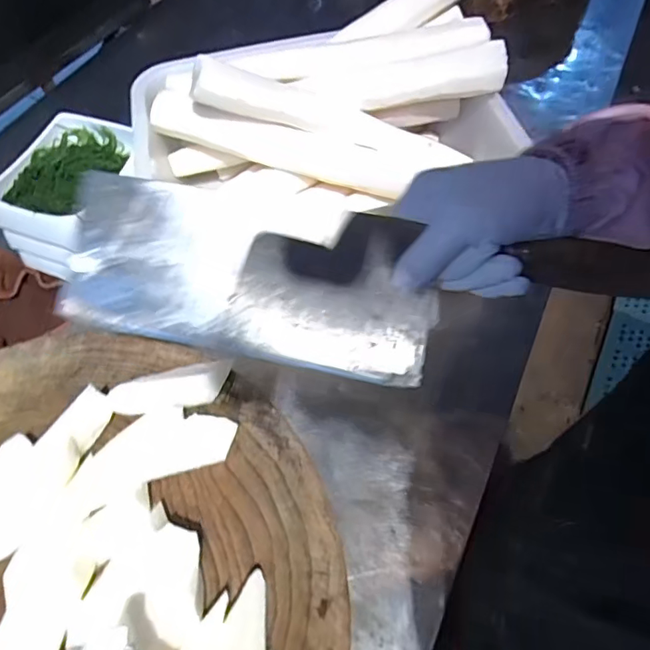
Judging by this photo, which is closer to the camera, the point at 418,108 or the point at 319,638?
the point at 319,638

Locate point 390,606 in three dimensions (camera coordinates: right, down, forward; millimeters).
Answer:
(53, 227, 422)

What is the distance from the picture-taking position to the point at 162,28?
122.1 centimetres

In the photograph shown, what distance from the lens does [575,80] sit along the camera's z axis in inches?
28.45

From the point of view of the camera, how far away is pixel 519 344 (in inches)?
20.57

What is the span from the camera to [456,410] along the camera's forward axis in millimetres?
503

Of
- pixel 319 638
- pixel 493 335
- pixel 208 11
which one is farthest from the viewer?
pixel 208 11

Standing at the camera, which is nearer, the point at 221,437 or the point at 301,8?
the point at 221,437

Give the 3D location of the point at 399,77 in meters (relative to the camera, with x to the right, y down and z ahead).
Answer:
(0.078, -0.259, 0.532)

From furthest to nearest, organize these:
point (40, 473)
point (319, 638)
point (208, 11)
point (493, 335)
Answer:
1. point (208, 11)
2. point (493, 335)
3. point (40, 473)
4. point (319, 638)

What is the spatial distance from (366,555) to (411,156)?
40.5 centimetres

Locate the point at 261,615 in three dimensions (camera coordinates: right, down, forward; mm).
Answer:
(-39, 175, 314)

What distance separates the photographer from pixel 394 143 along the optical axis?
56.0 cm

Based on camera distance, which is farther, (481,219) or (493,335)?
(493,335)

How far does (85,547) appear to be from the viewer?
1.110 feet

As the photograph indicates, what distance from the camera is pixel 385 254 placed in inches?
13.15

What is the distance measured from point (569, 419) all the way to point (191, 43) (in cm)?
125.7

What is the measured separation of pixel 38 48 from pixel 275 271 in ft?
3.931

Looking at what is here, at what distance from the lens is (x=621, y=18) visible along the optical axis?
2.753ft

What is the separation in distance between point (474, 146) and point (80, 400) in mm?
546

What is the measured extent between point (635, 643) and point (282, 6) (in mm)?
1299

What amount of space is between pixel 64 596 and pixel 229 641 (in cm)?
11.0

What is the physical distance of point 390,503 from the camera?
461 millimetres
